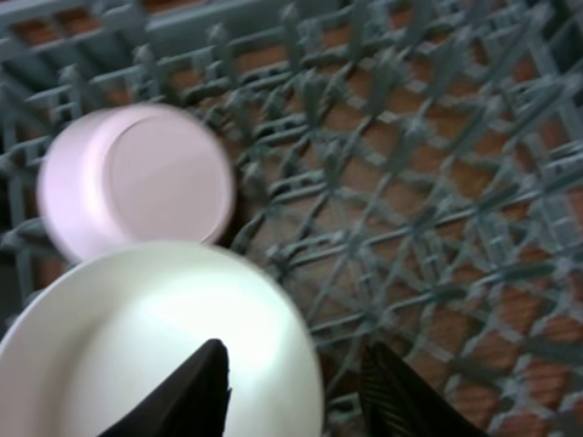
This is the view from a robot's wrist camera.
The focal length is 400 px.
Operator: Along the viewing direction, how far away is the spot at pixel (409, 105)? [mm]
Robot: 335 mm
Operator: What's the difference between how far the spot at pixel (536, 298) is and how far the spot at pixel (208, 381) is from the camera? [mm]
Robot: 201 mm
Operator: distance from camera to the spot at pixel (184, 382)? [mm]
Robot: 70 mm
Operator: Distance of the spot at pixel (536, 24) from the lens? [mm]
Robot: 265 mm
